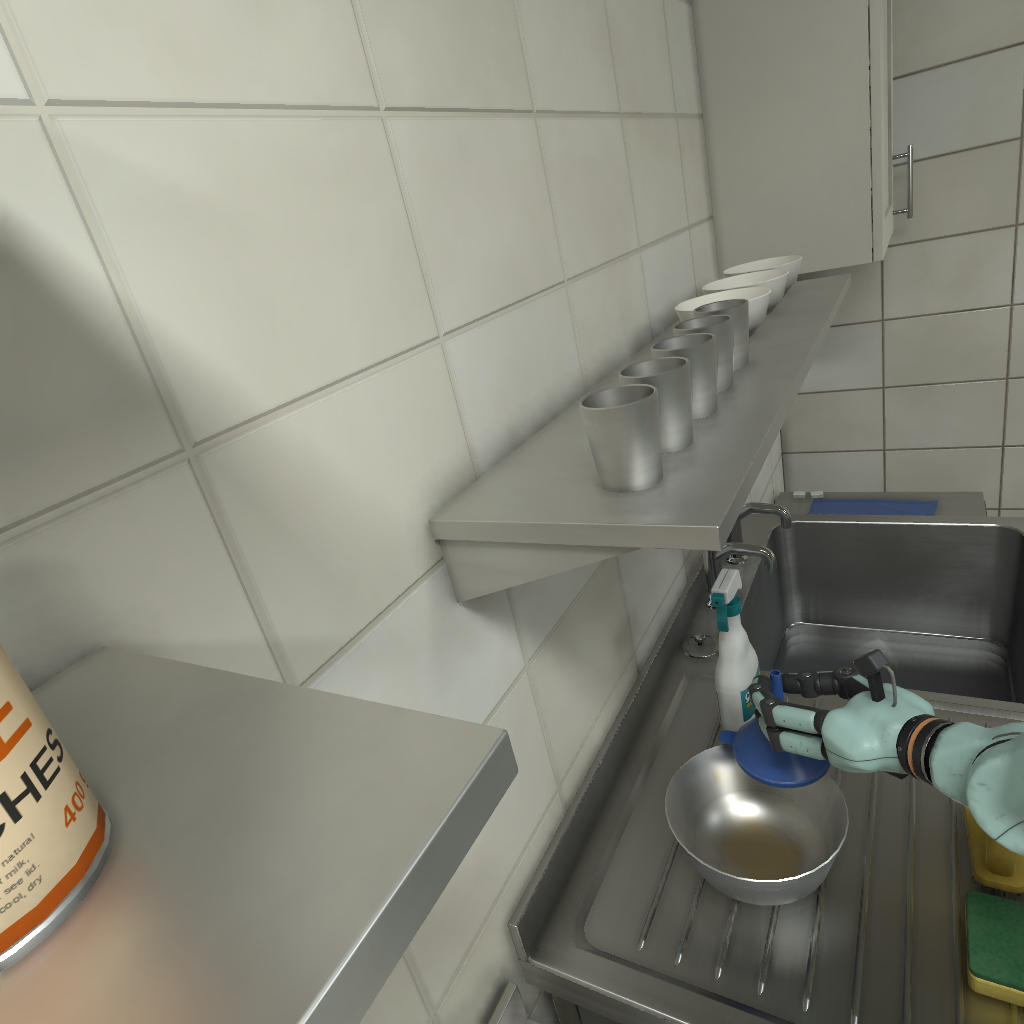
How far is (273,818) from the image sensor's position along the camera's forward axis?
0.24 m

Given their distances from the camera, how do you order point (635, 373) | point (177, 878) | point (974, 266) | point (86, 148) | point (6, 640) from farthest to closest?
point (974, 266), point (635, 373), point (86, 148), point (6, 640), point (177, 878)

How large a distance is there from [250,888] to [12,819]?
0.07 m

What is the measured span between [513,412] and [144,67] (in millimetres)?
466

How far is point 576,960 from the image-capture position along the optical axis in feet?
2.60

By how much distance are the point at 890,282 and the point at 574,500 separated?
68.88 inches

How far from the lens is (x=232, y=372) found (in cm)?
47.1

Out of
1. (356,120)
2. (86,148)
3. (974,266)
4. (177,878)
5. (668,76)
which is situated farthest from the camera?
(974,266)

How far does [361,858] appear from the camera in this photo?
0.21 metres

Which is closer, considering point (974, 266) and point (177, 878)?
point (177, 878)

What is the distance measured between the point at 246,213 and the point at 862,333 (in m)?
1.97

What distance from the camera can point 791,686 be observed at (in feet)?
2.63

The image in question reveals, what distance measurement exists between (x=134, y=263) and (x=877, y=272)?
2021 millimetres

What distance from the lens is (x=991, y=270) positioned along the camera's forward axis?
1.79 m

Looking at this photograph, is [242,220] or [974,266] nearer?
[242,220]

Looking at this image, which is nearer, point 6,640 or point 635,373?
point 6,640

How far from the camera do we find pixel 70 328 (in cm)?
38.2

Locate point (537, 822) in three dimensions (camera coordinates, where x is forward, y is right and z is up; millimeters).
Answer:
(853, 32, -389)

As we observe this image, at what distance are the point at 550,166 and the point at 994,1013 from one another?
1.04 meters

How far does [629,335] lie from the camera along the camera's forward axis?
1.09 m

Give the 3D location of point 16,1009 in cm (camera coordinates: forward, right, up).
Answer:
(19.3, -14.0, -14.1)

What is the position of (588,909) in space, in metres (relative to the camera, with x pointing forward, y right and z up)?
(0.853, 0.096, -0.499)

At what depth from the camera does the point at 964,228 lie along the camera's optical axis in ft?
5.82
